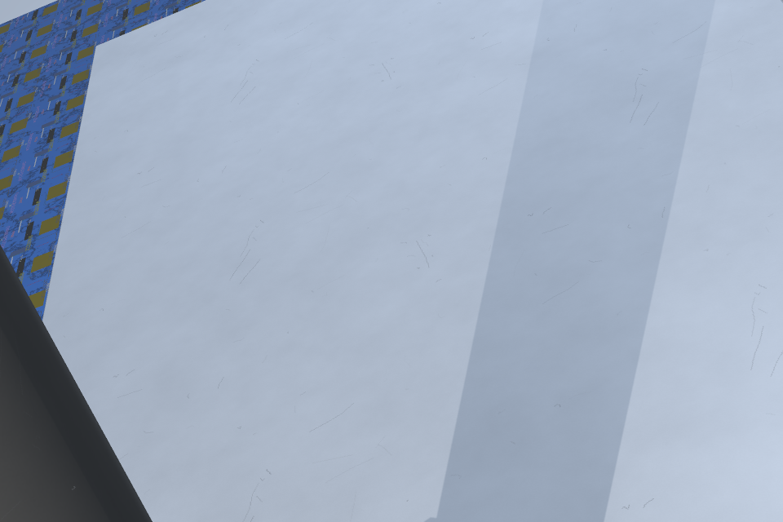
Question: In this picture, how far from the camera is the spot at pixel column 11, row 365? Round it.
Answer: 41cm

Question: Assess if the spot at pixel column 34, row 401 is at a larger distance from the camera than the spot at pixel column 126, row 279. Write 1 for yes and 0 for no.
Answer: 0

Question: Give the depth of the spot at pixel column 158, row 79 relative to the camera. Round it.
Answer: 156cm

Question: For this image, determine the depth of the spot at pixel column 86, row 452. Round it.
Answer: 44cm

